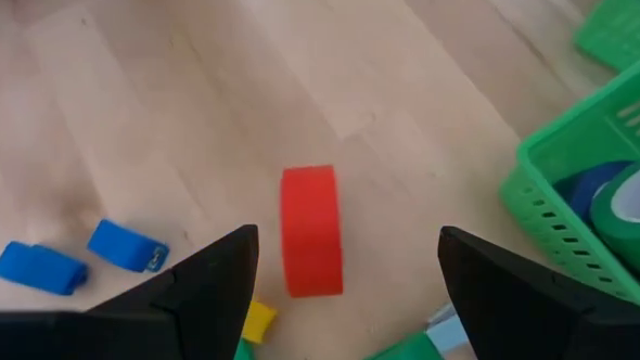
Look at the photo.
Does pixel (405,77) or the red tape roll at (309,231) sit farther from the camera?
Pixel (405,77).
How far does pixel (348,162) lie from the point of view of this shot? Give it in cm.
21.3 cm.
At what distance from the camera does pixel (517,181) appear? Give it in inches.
6.5 in.
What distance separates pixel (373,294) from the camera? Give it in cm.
19.2 cm.
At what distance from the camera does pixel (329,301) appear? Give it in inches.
7.5 in.
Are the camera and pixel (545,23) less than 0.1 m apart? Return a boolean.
False
